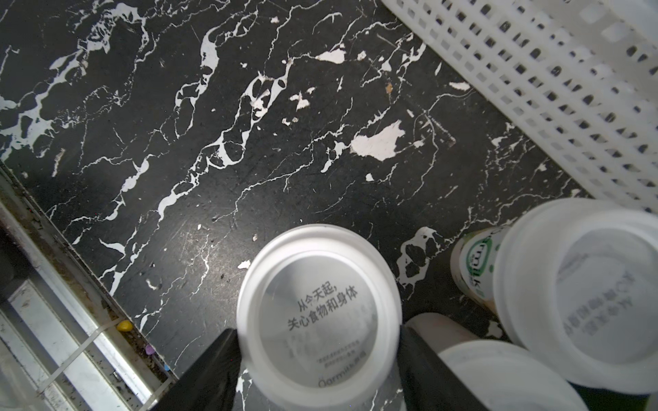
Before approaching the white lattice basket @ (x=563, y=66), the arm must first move 115 mm to the right and 95 mm up.
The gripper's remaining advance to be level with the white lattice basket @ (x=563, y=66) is 64 mm.
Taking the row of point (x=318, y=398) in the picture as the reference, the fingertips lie above it.
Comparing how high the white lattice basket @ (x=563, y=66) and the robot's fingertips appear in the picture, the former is higher.
